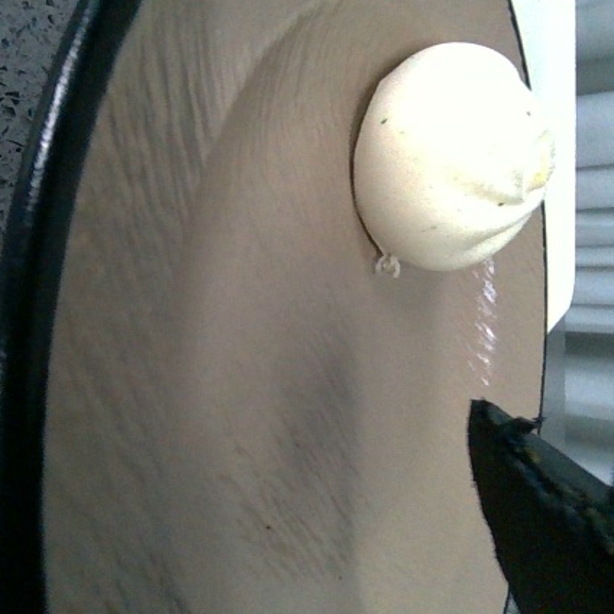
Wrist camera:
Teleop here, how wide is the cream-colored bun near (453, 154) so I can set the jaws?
Probably around 48 millimetres.
